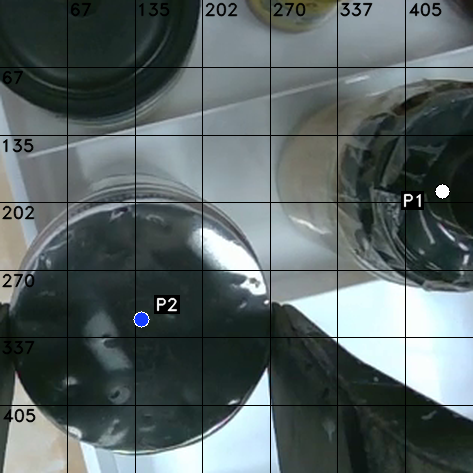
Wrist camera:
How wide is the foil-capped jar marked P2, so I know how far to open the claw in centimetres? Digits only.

5.5

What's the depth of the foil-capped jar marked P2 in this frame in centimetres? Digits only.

13.3

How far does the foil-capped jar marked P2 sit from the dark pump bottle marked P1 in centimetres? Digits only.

8.9

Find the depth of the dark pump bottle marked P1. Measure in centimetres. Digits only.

16.7

